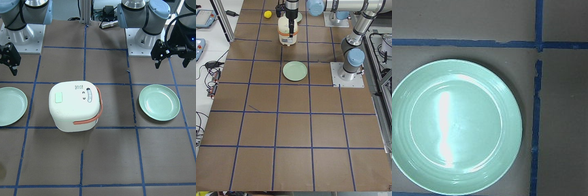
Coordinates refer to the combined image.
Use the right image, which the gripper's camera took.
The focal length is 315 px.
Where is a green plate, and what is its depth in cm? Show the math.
Location: (454, 127)
Edges: (453, 59), (453, 195)
Size in pixels = 195 − 59 = 136 px
Real size ≈ 20.8 cm
Distance from the camera = focal length × real size / size in pixels = 315 × 20.8 / 136 = 48.2 cm
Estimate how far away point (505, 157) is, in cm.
48.1
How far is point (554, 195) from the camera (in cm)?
49.6
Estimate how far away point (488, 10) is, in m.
0.465
